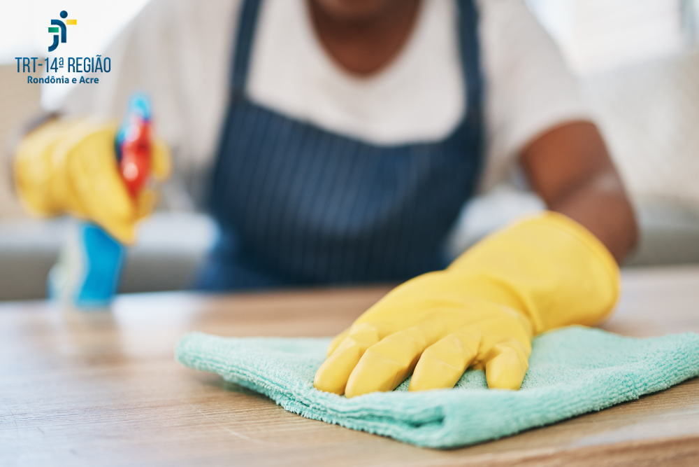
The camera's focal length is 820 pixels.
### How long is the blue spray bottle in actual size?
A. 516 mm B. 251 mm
B

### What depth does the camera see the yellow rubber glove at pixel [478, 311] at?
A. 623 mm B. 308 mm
A

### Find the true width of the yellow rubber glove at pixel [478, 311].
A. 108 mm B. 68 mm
A

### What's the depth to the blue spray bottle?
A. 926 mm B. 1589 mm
A

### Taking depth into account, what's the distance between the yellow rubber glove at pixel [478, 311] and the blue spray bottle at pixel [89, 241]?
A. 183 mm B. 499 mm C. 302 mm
B

